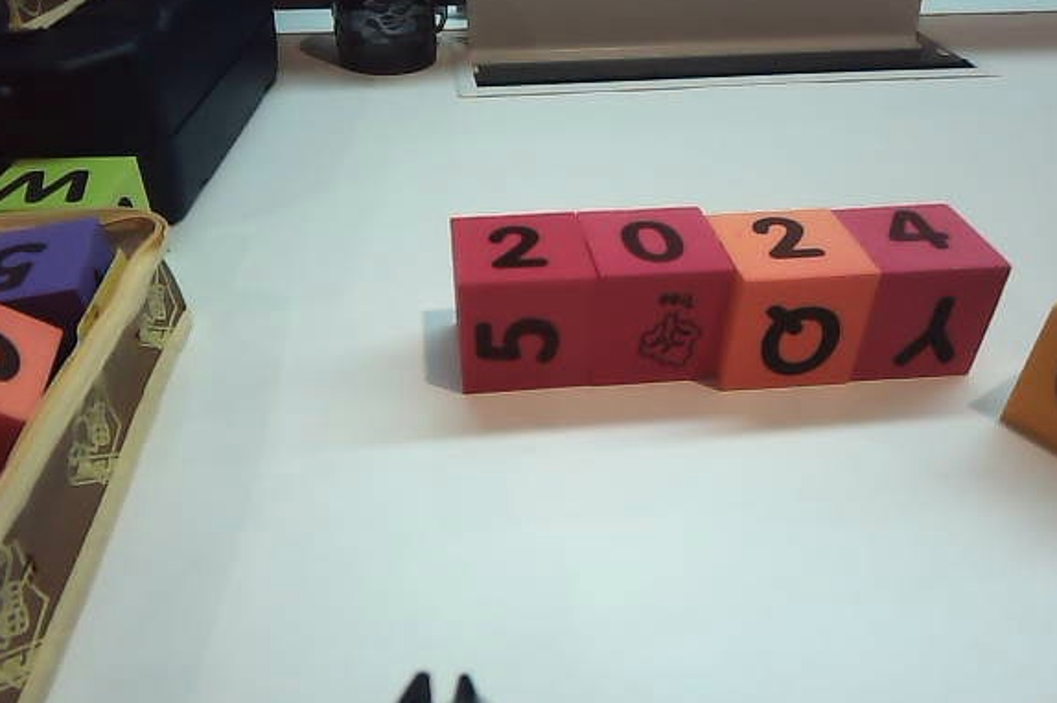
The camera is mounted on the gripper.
Horizontal move in the image needed to bring the yellow block at <1052, 402> to the orange block at <807, 278>: left.
In this photo, the way the pinkish-red block at <663, 264> must go, left or right, to reach the yellow block at <1052, 402> is right.
For the yellow block at <1052, 402> versus the pinkish-red block at <663, 264> in the camera frame, the vertical direction is down.
Considering only the image's vertical axis, the way the yellow block at <1052, 402> lies from the orange block at <807, 278> is down.
